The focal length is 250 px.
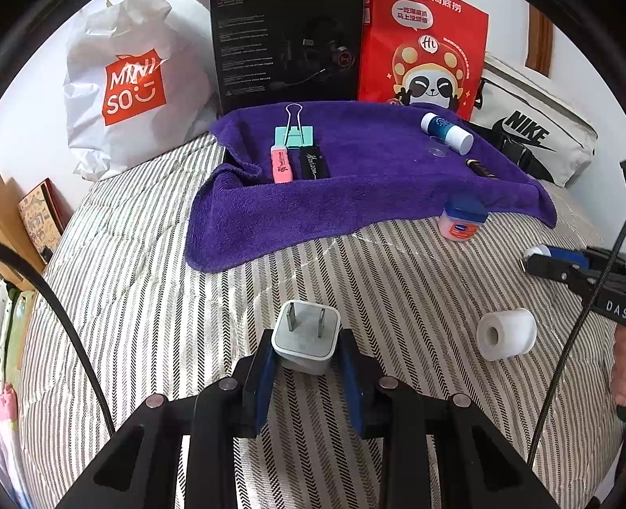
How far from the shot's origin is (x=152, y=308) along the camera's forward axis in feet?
0.439

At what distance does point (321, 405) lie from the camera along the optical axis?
10.2cm

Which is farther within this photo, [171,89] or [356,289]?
[171,89]

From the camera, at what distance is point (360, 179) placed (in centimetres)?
15.7

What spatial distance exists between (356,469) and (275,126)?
0.334 m

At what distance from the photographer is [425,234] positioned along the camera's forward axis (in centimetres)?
17.8

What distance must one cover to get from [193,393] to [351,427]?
0.082m

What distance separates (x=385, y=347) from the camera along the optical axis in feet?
0.398

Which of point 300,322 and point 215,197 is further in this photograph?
point 215,197

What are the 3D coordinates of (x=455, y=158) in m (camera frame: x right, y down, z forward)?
(0.185, -0.129, 0.267)

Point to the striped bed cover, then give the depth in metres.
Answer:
[151, 316], 0.130 metres

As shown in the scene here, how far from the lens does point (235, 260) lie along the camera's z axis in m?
0.155

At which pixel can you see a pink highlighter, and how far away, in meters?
(280, 166), 0.206 meters

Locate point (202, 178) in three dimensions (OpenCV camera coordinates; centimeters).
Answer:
(-11.5, -8.1, 23.2)

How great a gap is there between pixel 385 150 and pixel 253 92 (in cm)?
20.6

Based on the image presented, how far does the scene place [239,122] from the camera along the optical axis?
0.252 m

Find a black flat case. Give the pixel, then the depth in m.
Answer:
(314, 164), 0.209 m

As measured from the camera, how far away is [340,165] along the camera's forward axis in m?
0.229

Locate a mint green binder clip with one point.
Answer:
[293,134]

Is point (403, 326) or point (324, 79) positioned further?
point (324, 79)

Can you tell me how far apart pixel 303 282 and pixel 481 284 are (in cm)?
12.9
